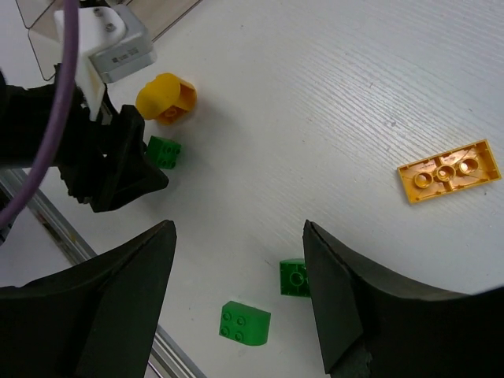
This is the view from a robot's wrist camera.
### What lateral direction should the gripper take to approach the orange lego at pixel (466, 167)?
right

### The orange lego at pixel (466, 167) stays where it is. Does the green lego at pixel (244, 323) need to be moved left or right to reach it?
right

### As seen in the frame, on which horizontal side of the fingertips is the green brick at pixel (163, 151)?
left

